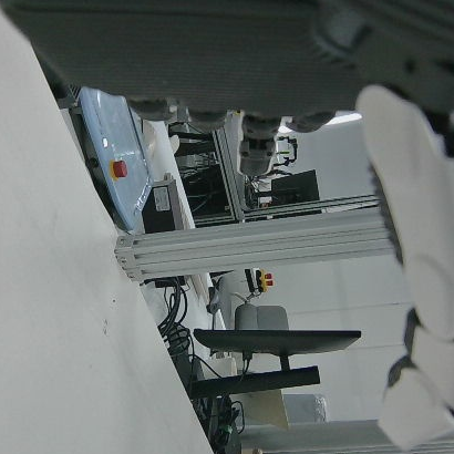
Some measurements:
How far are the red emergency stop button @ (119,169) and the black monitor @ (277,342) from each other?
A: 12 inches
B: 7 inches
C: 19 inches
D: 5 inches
C
